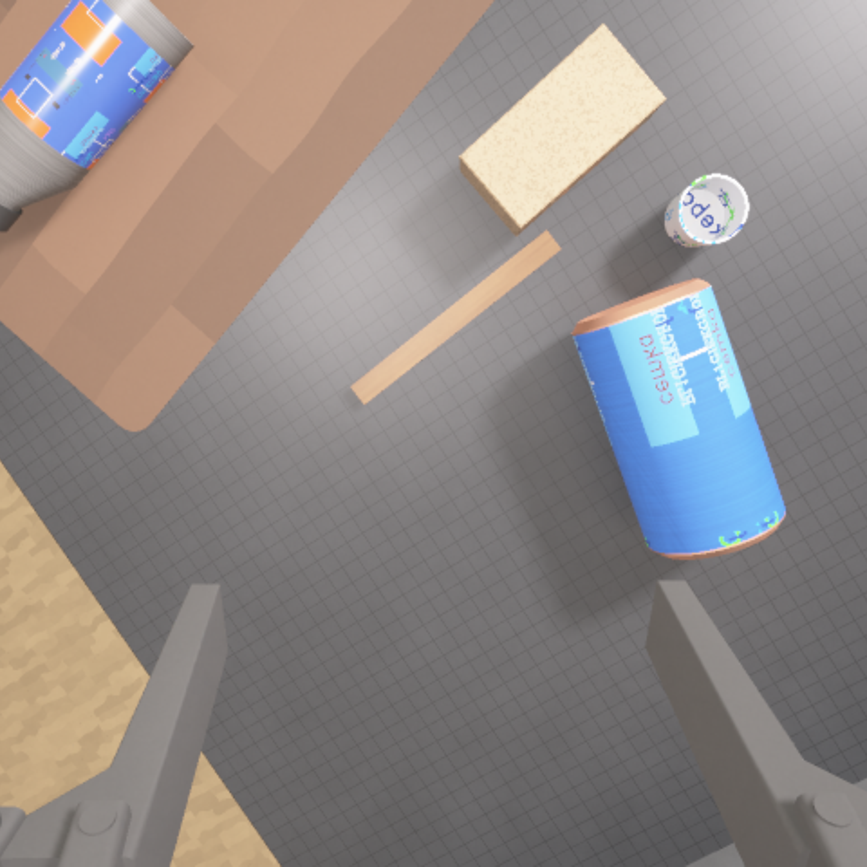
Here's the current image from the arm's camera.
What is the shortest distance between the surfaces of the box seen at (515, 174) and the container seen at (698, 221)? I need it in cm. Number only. 3.7
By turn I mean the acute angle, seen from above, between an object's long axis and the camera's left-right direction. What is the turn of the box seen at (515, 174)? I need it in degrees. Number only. 41
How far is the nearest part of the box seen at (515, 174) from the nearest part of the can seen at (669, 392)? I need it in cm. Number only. 5.3
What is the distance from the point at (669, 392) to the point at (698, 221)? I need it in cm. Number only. 10.3
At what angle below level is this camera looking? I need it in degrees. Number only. 81
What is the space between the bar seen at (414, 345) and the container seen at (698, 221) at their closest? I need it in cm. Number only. 5.3
